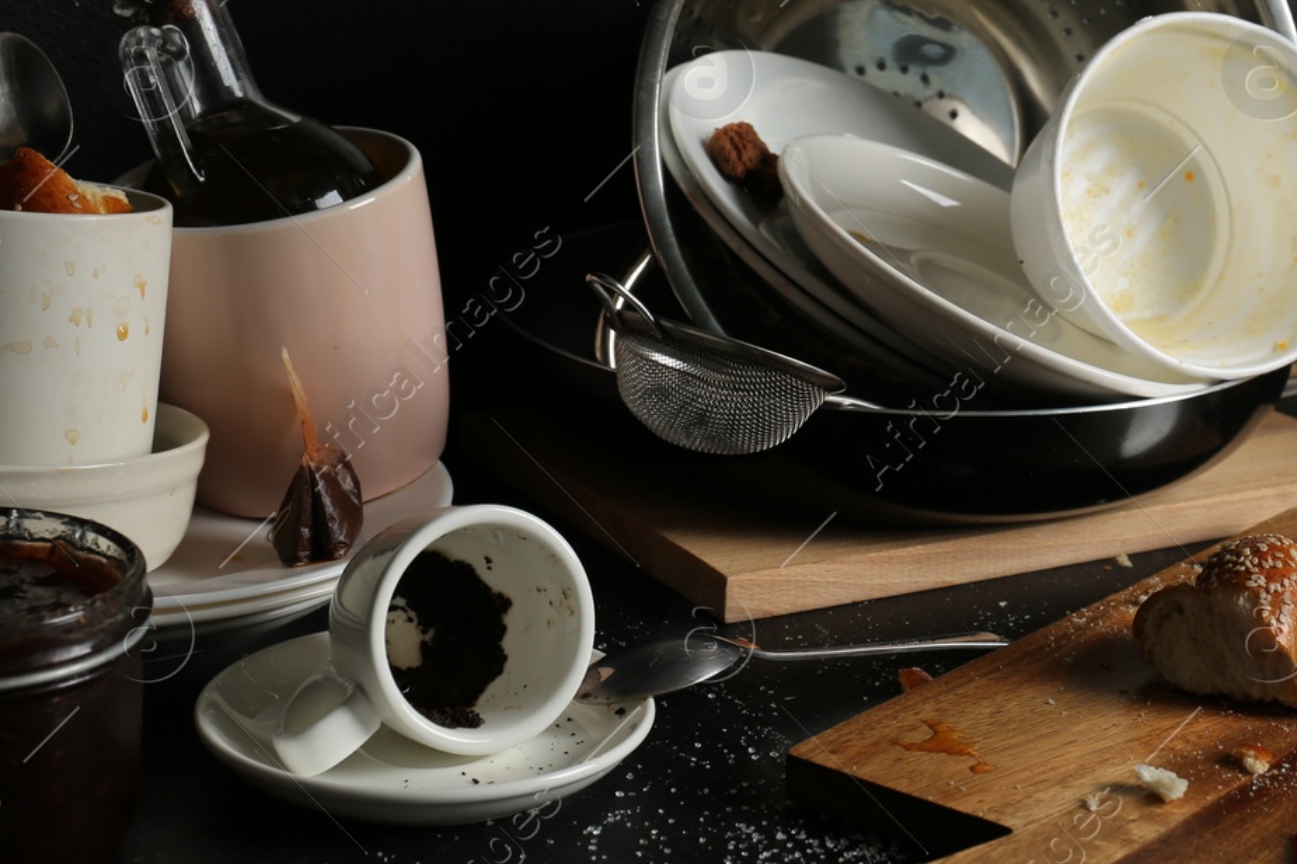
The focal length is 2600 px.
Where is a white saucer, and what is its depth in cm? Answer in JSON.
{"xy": [401, 759], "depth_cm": 71.4}
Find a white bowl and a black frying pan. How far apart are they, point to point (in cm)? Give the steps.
White bowl: at (944, 268), depth ~ 91.3 cm
Black frying pan: at (1097, 436), depth ~ 85.7 cm
Difference in the image plane ~ 7.7 cm
Depth difference = 91.3 - 85.7 = 5.6 cm
Total distance = sqrt(difference in the image plane**2 + depth difference**2) = sqrt(7.7**2 + 5.6**2) = 9.5 cm
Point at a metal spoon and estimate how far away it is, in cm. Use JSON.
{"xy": [731, 658], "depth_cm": 76.1}
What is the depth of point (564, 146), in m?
1.033
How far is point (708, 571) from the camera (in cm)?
84.5
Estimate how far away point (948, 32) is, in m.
1.027
